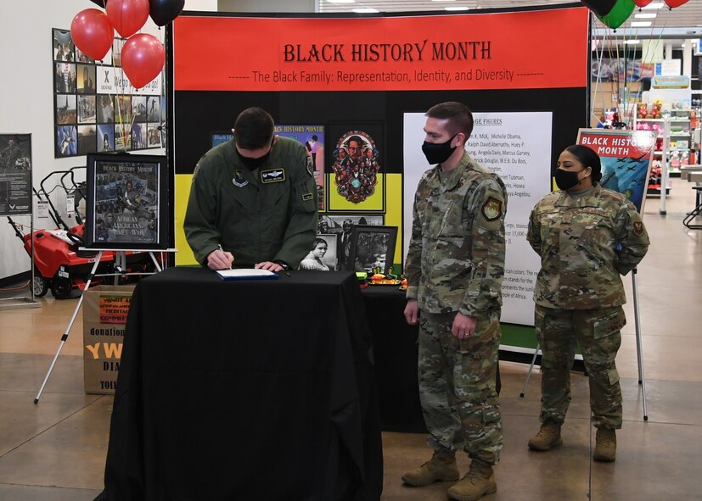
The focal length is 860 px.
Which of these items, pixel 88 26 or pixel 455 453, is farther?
pixel 88 26

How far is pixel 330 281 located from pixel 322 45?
104 inches

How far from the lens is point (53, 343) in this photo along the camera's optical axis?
659 cm

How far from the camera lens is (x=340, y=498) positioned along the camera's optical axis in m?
3.25

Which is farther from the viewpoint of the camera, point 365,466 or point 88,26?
point 88,26

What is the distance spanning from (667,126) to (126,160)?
45.8 feet

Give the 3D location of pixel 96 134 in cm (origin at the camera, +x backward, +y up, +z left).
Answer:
(-1082, 146, 320)

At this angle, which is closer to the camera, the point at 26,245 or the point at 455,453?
the point at 455,453

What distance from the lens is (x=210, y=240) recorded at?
3.59 m

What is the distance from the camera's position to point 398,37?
5441mm

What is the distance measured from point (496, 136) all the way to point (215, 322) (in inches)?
112

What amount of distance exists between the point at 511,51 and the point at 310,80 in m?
1.28

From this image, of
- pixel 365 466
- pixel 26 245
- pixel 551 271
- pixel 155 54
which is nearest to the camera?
pixel 365 466

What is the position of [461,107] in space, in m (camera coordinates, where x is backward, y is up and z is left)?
(-3.52, 0.59, -0.45)

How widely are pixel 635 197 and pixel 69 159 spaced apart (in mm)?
7169

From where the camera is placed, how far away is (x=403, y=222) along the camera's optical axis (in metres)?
5.58

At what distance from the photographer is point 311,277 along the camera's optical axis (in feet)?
10.9

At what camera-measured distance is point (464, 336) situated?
342 centimetres

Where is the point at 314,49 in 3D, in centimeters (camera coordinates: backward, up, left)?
(-547, 128, 23)

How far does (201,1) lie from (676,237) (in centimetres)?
809

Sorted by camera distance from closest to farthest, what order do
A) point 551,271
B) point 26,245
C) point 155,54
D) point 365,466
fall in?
1. point 365,466
2. point 551,271
3. point 155,54
4. point 26,245

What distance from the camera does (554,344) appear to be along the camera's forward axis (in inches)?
164

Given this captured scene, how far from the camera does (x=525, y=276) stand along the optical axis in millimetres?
5523
